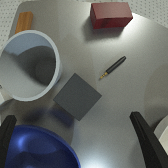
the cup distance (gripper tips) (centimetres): 10.3
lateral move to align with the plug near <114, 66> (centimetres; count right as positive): 6.4
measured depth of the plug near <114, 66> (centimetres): 16.3
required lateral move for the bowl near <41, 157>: left
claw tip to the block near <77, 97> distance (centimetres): 4.1
